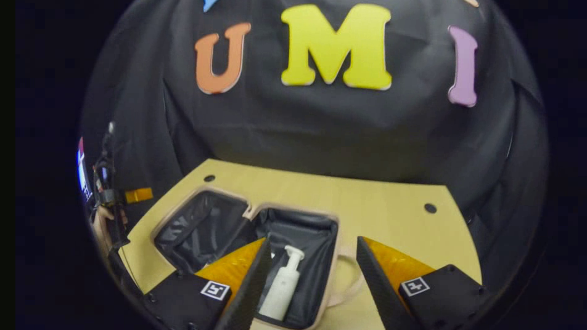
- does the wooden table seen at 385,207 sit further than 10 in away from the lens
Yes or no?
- yes
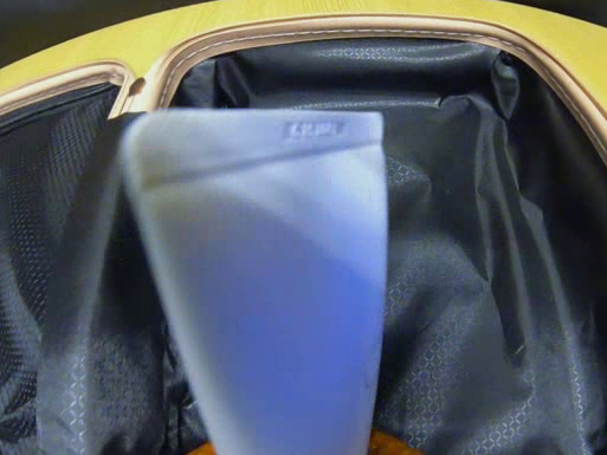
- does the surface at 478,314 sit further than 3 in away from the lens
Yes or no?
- yes
